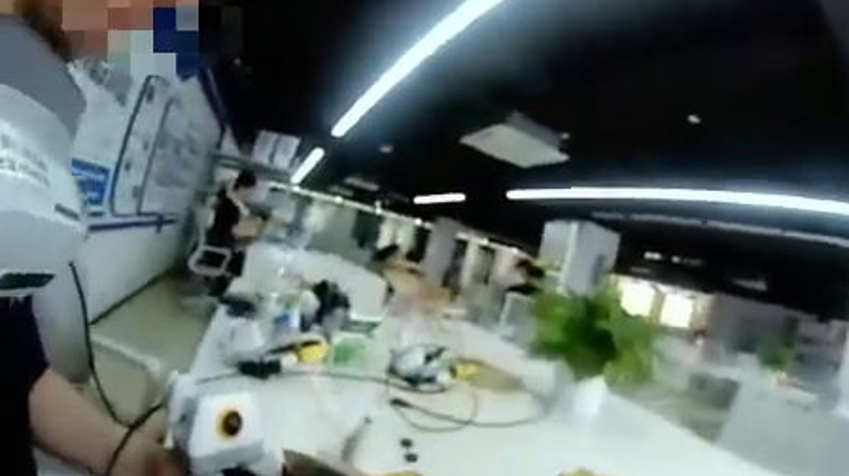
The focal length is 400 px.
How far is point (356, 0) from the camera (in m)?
2.398
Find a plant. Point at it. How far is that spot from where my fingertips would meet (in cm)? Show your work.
Where the fingertips would meet: at (514, 460), depth: about 12.8 cm
Plant: at (587, 333), depth: about 89.7 cm
Forward = object depth - fingertip depth = 89.7 - 12.8 = 76.9 cm
Right of the fingertips: about 23.2 cm
Down from the fingertips: about 2.8 cm
Distance = sqrt(forward^2 + right^2 + down^2) = sqrt(76.9^2 + 23.2^2 + 2.8^2) = 80.4 cm
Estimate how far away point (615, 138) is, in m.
3.696
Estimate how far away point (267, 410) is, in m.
0.550
